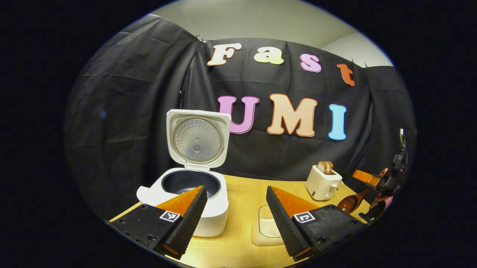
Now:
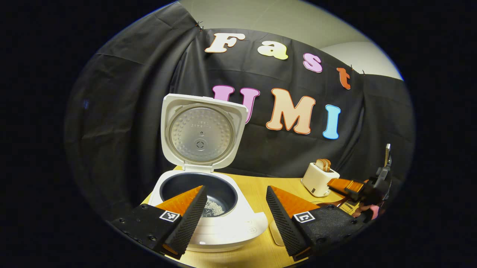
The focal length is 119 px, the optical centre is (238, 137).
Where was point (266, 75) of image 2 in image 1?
[264, 81]
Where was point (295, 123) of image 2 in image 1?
[297, 126]
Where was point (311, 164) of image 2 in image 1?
[314, 167]
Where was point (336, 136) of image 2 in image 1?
[343, 136]
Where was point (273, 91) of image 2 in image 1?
[271, 96]
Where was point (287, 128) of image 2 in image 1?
[289, 132]
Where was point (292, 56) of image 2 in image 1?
[289, 59]
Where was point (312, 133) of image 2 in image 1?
[317, 135]
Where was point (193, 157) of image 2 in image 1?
[193, 157]
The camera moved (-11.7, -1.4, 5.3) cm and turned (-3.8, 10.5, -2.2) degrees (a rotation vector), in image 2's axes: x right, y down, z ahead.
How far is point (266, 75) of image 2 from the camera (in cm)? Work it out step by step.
Same point in image 1: (264, 81)
Lens distortion: too large to triangulate
Depth by eye ≈ 66.5 cm
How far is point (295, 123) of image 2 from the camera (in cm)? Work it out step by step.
Same point in image 1: (297, 126)
Lens distortion: too large to triangulate
Depth by eye ≈ 70.9 cm
